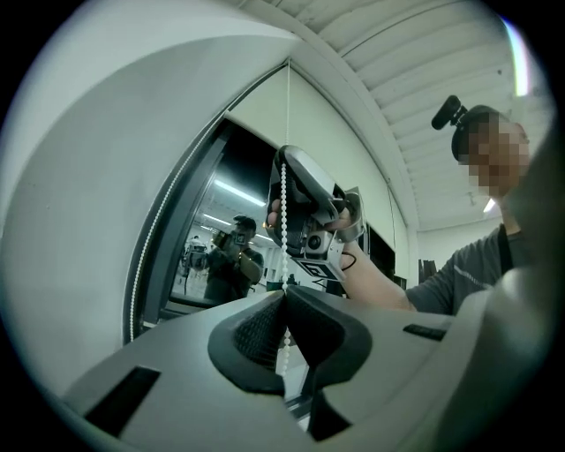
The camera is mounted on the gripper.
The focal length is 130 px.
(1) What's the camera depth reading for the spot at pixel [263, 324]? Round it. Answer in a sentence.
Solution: The spot at pixel [263, 324] sits about 3 inches away.
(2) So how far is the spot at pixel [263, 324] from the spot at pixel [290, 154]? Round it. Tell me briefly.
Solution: approx 6 inches
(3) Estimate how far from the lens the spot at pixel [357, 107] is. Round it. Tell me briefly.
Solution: Around 31 inches.
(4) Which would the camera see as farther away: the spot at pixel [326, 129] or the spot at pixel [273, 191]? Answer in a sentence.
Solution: The more distant is the spot at pixel [326, 129].
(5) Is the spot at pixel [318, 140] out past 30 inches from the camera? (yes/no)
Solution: no
